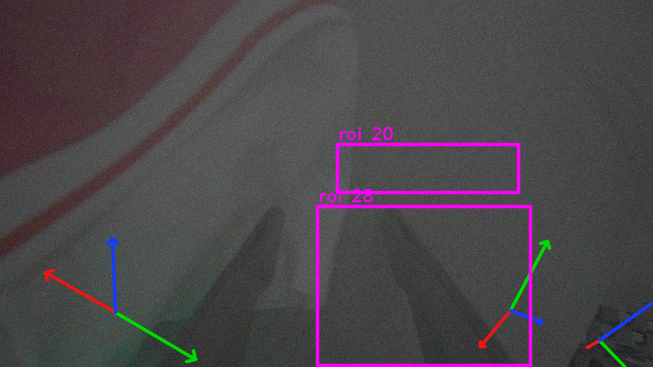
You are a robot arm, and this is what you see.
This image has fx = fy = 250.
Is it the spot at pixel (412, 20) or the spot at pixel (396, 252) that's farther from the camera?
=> Looking at the spot at pixel (412, 20) and the spot at pixel (396, 252), the one further back is the spot at pixel (412, 20).
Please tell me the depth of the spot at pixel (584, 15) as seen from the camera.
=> The depth of the spot at pixel (584, 15) is 15.9 centimeters.
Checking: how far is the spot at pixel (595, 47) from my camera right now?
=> Seen from the camera, the spot at pixel (595, 47) lies at a depth of 14.9 centimeters.
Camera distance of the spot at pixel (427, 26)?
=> The scene depth at the spot at pixel (427, 26) is 13.2 centimeters.
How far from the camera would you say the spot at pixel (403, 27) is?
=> The depth of the spot at pixel (403, 27) is 13.0 centimeters.
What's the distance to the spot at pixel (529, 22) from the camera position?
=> In this image, the depth of the spot at pixel (529, 22) is roughly 14.5 centimeters.
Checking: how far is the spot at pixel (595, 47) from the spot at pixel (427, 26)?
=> The estimated distance from the spot at pixel (427, 26) to the spot at pixel (595, 47) is 11.9 centimeters.
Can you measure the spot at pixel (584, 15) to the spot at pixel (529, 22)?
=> Measured in 3D, the distance from the spot at pixel (584, 15) to the spot at pixel (529, 22) is 5.9 centimeters.
